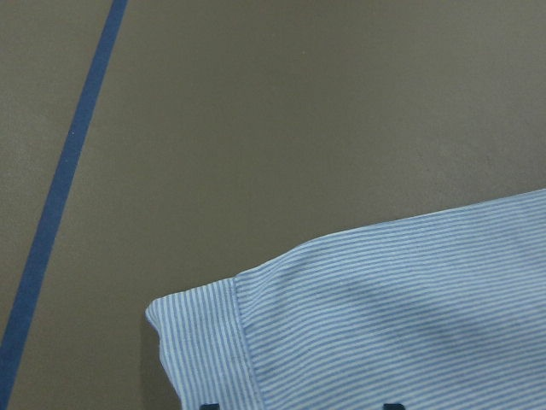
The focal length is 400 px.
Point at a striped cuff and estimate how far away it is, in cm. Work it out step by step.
Position in the image: (203, 354)
Opposite edges: (162, 362), (244, 343)
Apparent span = sqrt((244 - 162)^2 + (362 - 343)^2) = 84 px
Actual span ≈ 3.5 cm
Distance from the camera = focal length * actual span / apparent span = 400 * 3.5 / 84 = 16.7 cm
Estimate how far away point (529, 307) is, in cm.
19.8
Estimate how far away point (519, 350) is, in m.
0.187
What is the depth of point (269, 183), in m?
0.222
